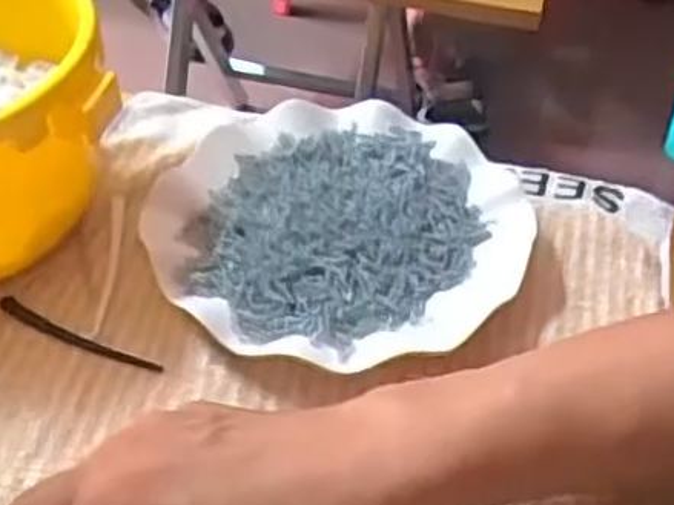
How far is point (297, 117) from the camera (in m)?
0.46
